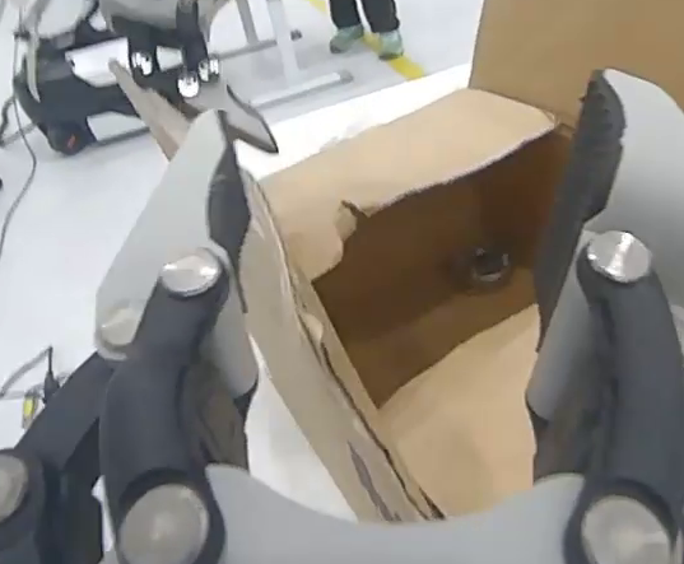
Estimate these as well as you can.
**how far point x=135, y=162 from point x=567, y=87
[A] 122.3 cm [B] 197.6 cm**
B

**By how much does the camera's distance to point x=78, y=178 exceed its distance to point x=482, y=154?
[A] 97.7 cm [B] 55.1 cm [C] 173.5 cm**
C

**Camera-to-point x=502, y=65 range?
[A] 11.2 cm [B] 22.6 cm [C] 45.3 cm**
C

**How far off is point x=482, y=154 from point x=502, y=65?
[A] 1.7 cm [B] 5.7 cm [C] 10.5 cm [D] 3.1 cm**
C

